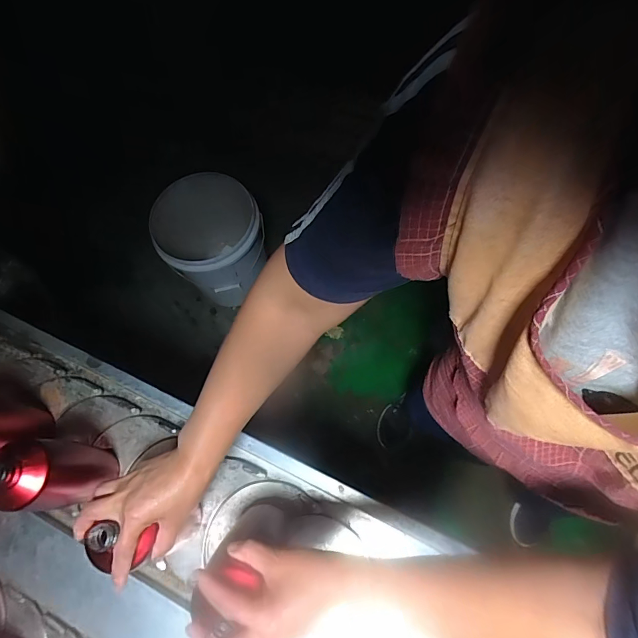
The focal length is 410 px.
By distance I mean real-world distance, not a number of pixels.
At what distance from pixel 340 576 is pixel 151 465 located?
22.8cm

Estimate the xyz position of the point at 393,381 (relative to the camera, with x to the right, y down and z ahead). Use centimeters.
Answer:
(24.9, 21.1, 138.9)

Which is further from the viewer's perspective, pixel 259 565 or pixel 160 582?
pixel 160 582

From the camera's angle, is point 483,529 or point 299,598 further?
point 483,529

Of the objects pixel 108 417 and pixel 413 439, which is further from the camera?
pixel 413 439

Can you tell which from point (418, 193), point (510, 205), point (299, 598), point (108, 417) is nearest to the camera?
point (510, 205)

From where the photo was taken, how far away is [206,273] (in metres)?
1.214

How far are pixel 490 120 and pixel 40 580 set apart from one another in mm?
760

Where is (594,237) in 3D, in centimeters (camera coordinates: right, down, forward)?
(12.0, -3.5, 18.0)

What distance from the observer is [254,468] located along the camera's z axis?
618 millimetres

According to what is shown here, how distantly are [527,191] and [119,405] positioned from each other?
65.9 centimetres

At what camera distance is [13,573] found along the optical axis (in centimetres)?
58.2

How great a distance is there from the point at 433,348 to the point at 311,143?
74.9 cm

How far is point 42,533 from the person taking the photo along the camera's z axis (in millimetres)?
587

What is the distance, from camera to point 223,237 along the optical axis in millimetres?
1494

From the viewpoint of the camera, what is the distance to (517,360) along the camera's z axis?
22.2cm

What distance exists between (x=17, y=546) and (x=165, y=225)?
0.972 meters

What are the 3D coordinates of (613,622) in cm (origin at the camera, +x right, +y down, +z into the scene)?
(18.9, 19.5, 26.6)

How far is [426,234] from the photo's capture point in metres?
0.235

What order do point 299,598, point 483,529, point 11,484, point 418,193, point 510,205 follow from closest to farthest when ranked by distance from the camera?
1. point 510,205
2. point 418,193
3. point 299,598
4. point 11,484
5. point 483,529

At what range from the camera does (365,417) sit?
1.299 metres

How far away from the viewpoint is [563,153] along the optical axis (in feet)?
0.568

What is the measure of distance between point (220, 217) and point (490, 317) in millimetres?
1279
